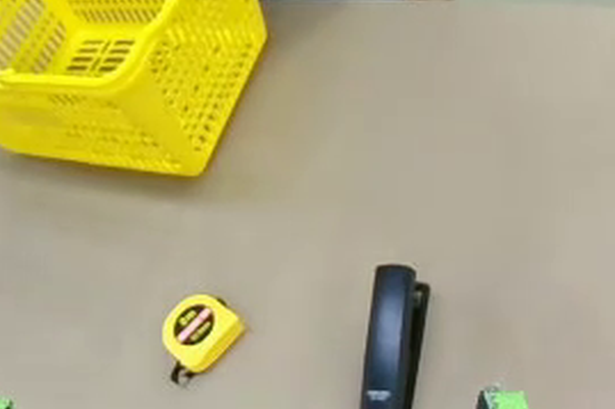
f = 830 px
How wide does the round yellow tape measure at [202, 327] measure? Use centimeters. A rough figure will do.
~6 centimeters
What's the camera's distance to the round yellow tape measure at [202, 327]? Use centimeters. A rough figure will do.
~68 centimeters
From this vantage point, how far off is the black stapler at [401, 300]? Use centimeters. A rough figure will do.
~59 centimeters
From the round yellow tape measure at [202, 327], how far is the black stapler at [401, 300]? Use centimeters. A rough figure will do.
~18 centimeters
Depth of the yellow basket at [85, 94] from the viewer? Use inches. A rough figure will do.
~26 inches
